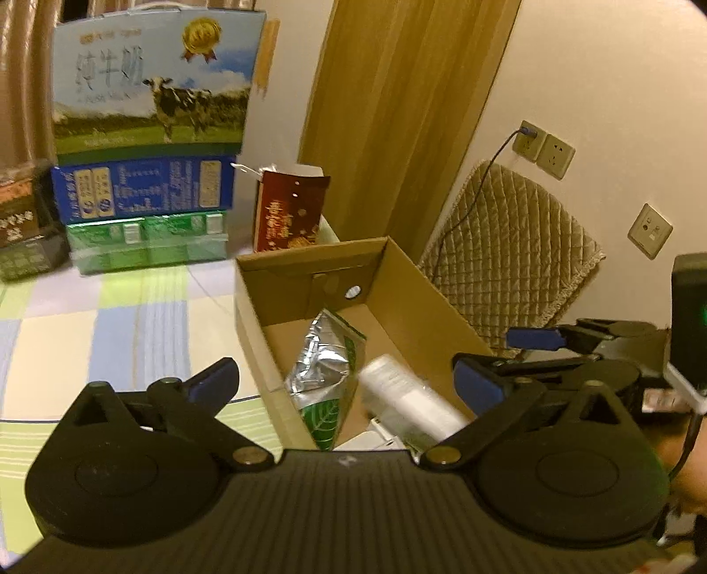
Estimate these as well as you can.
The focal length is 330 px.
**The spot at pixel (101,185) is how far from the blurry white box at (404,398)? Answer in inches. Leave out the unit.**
18.2

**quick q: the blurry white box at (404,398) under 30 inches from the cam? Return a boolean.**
True

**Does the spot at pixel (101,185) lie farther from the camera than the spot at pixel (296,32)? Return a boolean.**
False

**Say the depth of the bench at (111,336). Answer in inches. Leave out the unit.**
13.9

